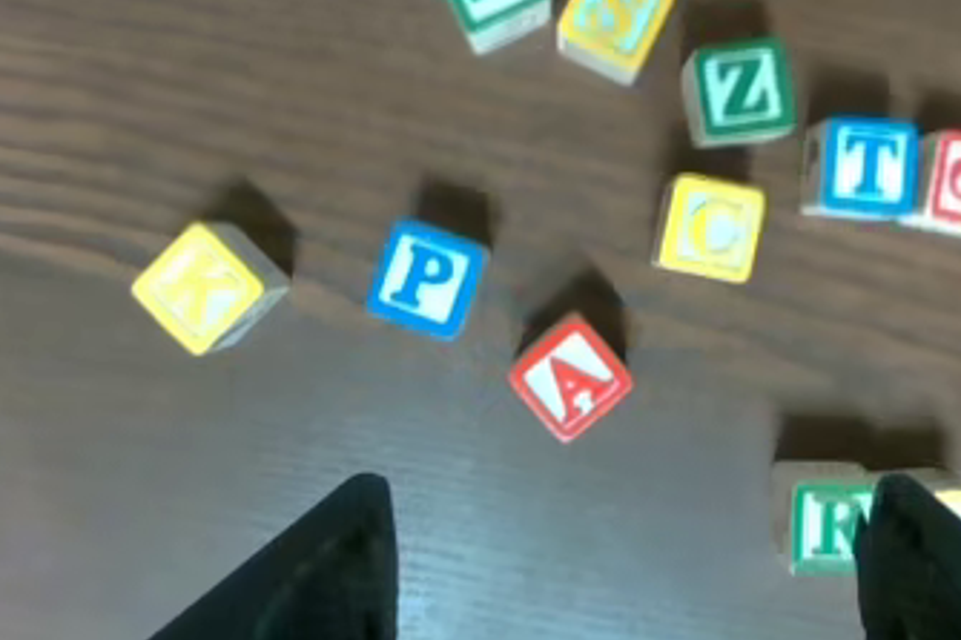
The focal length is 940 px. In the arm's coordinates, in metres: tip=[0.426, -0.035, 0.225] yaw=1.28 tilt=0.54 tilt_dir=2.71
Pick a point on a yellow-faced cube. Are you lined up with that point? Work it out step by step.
Yellow-faced cube: pixel (210, 288)
Spot straight below the gripper: (563, 357)
Gap right in the image ~ -0.110 m
Gap up in the image ~ 0.021 m
Image right, in the arm's axes = (cos(yaw), sin(yaw)) = (cos(1.28), sin(1.28)) = (0.287, 0.958)
Image up, in the arm's axes = (-sin(yaw), cos(yaw)) = (-0.958, 0.287)
Move = gap right * image right + gap up * image up = -0.110 * (0.287, 0.958) + 0.021 * (-0.958, 0.287) = (-0.052, -0.099) m
New position = tip + move = (0.426, -0.035) + (-0.052, -0.099) = (0.374, -0.134) m
Length of the move = sqrt((-0.052)**2 + (-0.099)**2) = 0.112 m
Lined up (within 0.02 m)? 0.112 >= 0.02, so no
